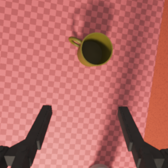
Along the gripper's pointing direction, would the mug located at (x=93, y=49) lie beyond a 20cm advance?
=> yes
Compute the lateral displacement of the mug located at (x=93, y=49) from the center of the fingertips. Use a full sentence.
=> Centering the tool tip on the mug located at (x=93, y=49) calls for a sideways translation of 1.0in right.
